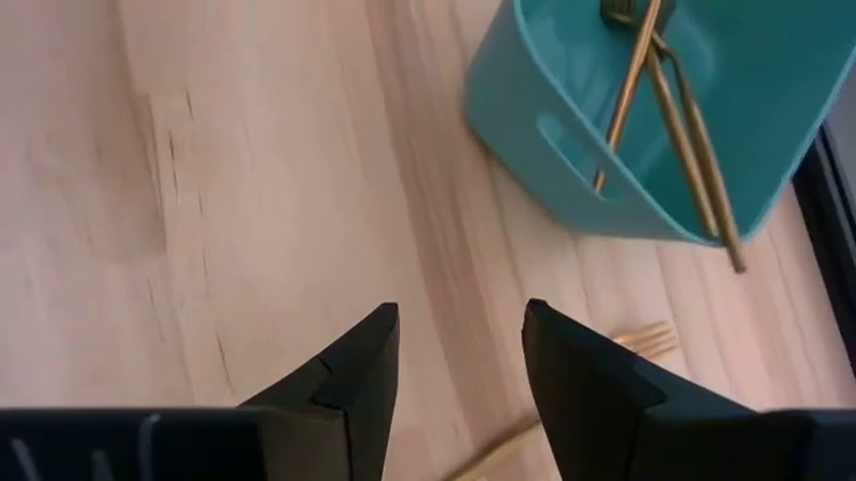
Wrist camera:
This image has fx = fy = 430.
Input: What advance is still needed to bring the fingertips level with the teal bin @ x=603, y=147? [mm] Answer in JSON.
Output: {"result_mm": 66}
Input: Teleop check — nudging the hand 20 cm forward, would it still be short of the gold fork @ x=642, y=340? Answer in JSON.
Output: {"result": false}
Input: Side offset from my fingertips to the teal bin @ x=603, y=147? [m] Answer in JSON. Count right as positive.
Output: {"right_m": 0.055}
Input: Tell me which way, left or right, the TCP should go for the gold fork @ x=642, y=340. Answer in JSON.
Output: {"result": "right"}
